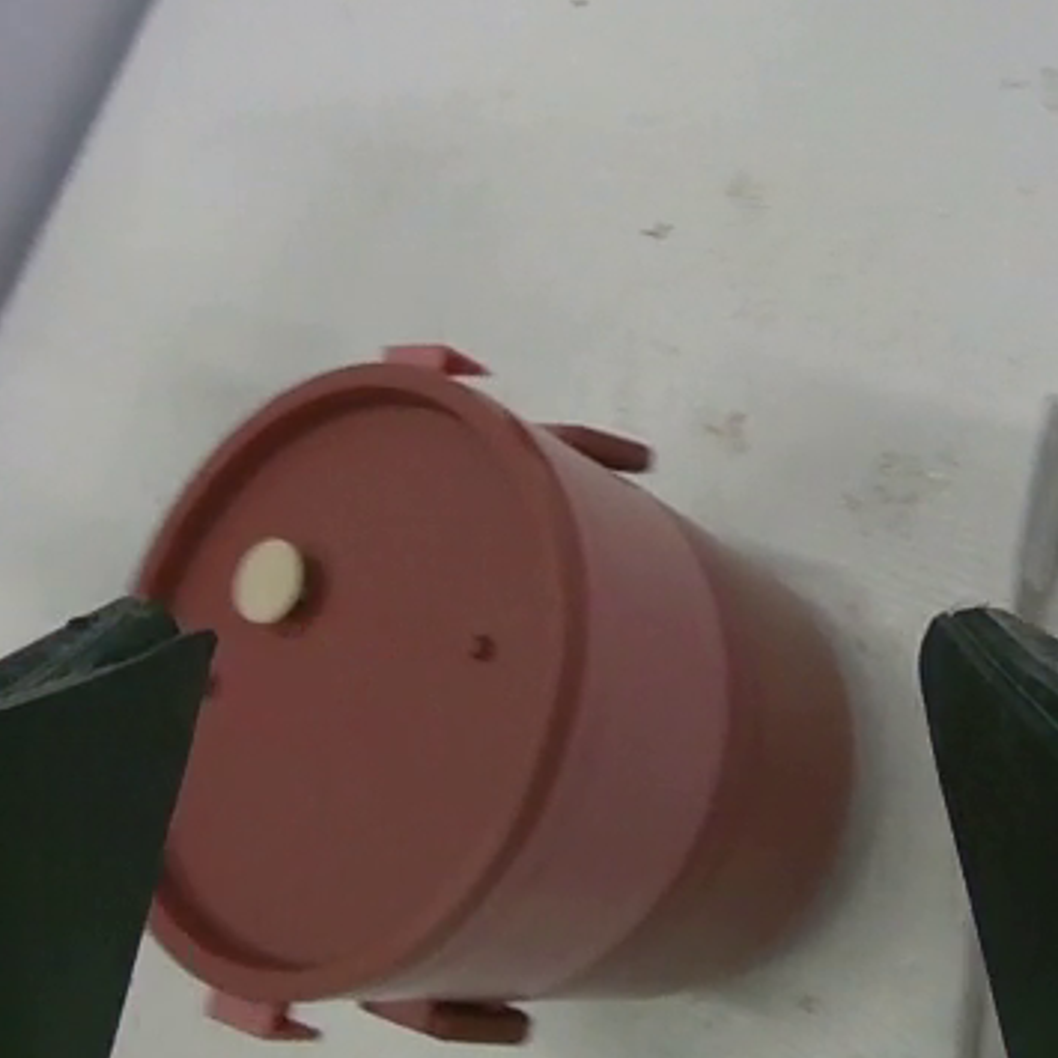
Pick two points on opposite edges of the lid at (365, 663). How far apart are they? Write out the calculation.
Actual size ~ 13.9 cm
Endpoints: (349, 372), (382, 973)
Apparent size = sqrt((382 - 349)**2 + (973 - 372)**2) = 602 px
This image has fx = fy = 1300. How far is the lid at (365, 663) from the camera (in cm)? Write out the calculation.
Distance = focal length * actual size / apparent size = 1300 * 13.9 / 602 = 30.0 cm
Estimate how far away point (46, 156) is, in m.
0.793
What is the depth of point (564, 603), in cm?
26.7
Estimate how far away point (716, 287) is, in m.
0.483
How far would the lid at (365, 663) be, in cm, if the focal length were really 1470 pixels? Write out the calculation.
Distance = focal length * actual size / apparent size = 1470 * 13.9 / 602 = 33.9 cm
